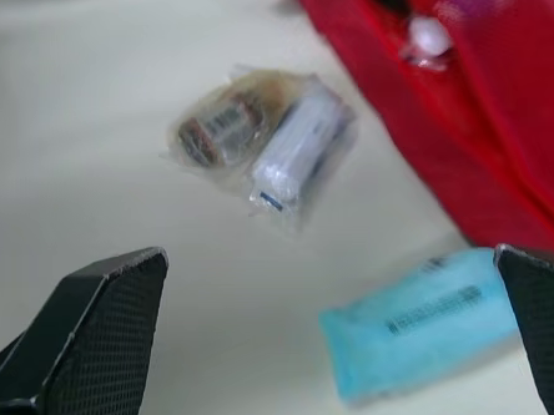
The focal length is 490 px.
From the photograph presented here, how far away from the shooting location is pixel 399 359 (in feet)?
0.627

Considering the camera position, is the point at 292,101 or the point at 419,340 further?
the point at 292,101

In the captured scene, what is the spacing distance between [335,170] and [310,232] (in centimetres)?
4.0

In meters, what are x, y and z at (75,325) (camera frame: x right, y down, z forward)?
(-0.027, 0.016, 0.064)

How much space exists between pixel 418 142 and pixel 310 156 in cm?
6.0

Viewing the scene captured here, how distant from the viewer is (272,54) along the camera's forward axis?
0.297m

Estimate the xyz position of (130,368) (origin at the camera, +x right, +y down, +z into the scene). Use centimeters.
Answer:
(-2.4, 2.6, 7.8)

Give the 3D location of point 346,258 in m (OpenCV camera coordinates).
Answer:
(0.034, 0.025, 0.235)

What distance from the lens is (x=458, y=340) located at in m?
0.192

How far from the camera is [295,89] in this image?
27.7 centimetres

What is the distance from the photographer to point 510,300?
0.097m

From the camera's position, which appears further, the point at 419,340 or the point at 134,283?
the point at 419,340

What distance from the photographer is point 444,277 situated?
213 millimetres

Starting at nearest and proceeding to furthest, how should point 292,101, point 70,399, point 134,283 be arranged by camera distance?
point 70,399 < point 134,283 < point 292,101

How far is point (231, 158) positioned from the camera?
0.843 ft

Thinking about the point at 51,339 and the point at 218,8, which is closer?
the point at 51,339

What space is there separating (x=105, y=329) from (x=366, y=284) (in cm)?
17.4

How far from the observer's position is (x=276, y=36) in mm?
305

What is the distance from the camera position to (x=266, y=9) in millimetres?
315

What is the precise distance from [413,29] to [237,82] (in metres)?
0.113

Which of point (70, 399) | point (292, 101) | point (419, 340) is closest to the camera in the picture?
point (70, 399)

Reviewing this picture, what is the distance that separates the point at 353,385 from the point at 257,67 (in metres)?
0.188

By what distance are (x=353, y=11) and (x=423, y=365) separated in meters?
0.217
